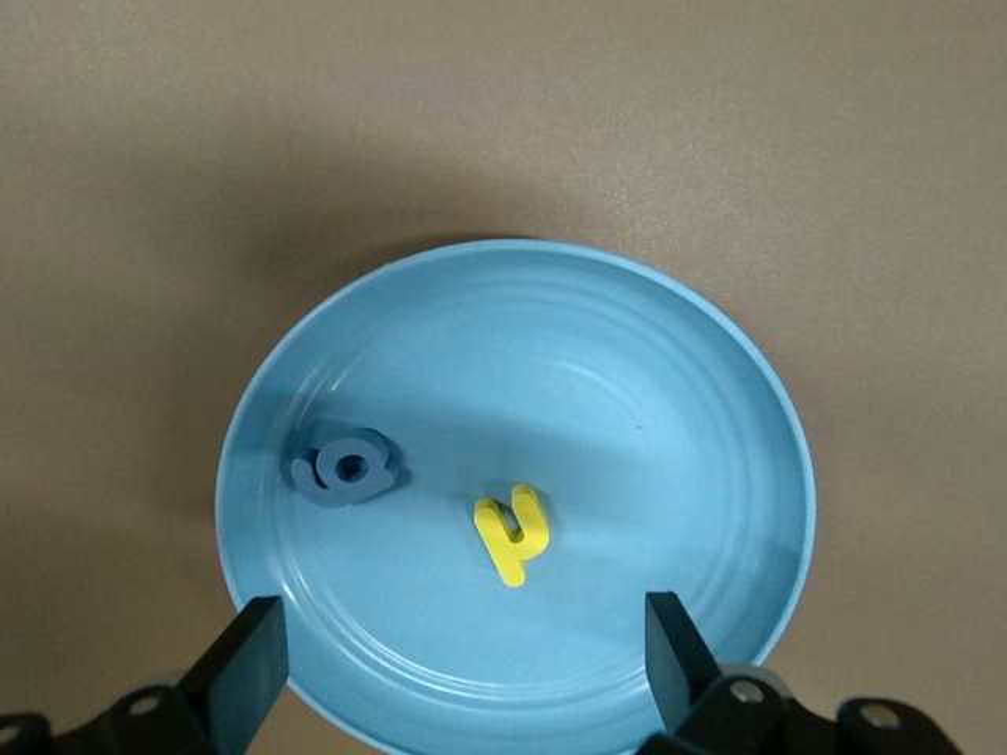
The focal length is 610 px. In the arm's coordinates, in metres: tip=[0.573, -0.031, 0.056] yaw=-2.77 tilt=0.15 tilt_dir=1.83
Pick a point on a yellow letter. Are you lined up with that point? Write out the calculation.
Yellow letter: at (513, 535)
Going straight down, the gripper lands at: (476, 512)
Gap right in the picture ≈ 0.013 m
Gap up in the picture ≈ -0.011 m
Picture right, in the arm's axes = (cos(yaw), sin(yaw)) = (cos(-2.77), sin(-2.77)) = (-0.932, -0.363)
Picture up, in the arm's axes = (-sin(yaw), cos(yaw)) = (0.363, -0.932)
Move = gap right × picture right + gap up × picture up = 0.013 × (-0.932, -0.363) + (-0.011) × (0.363, -0.932) = (-0.016, 0.006) m
Goal = tip + move = (0.573, -0.031) + (-0.016, 0.006) = (0.557, -0.025) m
Length of the move = √((-0.016)² + 0.006²) = 0.017 m
Lined up (within 0.02 m)? 0.017 < 0.02, so yes
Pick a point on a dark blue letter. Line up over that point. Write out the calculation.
Dark blue letter: at (345, 467)
Going straight down, the gripper lands at: (476, 512)
Gap right in the picture ≈ -0.045 m
Gap up in the picture ≈ 0.016 m
Picture right, in the arm's axes = (cos(yaw), sin(yaw)) = (cos(-2.77), sin(-2.77)) = (-0.932, -0.363)
Picture up, in the arm's axes = (-sin(yaw), cos(yaw)) = (0.363, -0.932)
Move = gap right × picture right + gap up × picture up = -0.045 × (-0.932, -0.363) + 0.016 × (0.363, -0.932) = (0.048, 0.001) m
Goal = tip + move = (0.573, -0.031) + (0.048, 0.001) = (0.621, -0.030) m
Length of the move = √(0.048² + 0.001²) = 0.048 m
Lined up already (within 0.02 m)? 0.048 ≥ 0.02, so no
